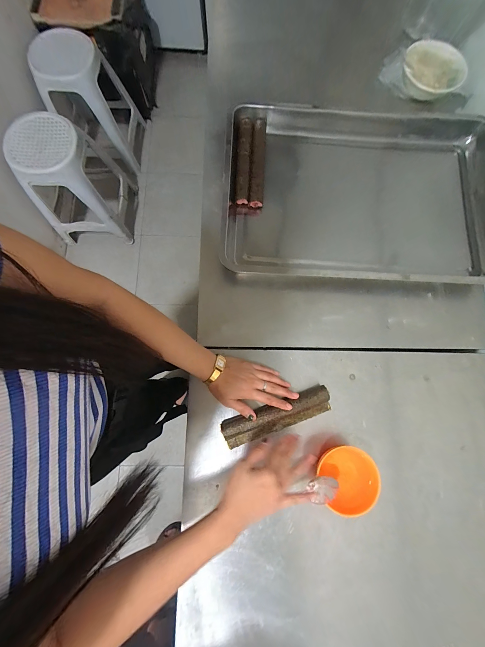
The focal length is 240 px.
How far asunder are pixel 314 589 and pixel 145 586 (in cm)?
31.5

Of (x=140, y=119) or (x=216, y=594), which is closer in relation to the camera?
(x=216, y=594)

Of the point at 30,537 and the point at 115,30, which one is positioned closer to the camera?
the point at 30,537

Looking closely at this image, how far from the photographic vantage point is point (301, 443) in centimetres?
45.1

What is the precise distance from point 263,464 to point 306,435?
13.3cm

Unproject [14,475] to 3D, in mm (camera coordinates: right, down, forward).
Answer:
(-139, 92, 149)

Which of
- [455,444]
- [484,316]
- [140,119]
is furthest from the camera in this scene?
[140,119]

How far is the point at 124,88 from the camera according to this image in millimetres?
1445

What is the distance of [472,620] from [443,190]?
83.3 centimetres

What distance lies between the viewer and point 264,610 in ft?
1.33

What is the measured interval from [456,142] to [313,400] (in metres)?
0.67

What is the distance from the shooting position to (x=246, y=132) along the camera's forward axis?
1.782 ft

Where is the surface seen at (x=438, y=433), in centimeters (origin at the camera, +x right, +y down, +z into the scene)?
(36.9, 20.6, 45.9)

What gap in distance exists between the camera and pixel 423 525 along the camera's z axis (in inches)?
17.57

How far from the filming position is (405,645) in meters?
0.41

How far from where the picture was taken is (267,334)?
0.49 metres

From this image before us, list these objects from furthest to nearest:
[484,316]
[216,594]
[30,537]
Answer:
[484,316] → [216,594] → [30,537]

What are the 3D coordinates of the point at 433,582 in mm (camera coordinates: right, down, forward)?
(337, 455, 431)

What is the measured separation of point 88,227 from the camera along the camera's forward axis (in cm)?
119.9

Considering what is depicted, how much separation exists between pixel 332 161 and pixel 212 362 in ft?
1.82

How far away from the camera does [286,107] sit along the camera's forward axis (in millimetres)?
528

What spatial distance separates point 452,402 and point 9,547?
0.63 meters
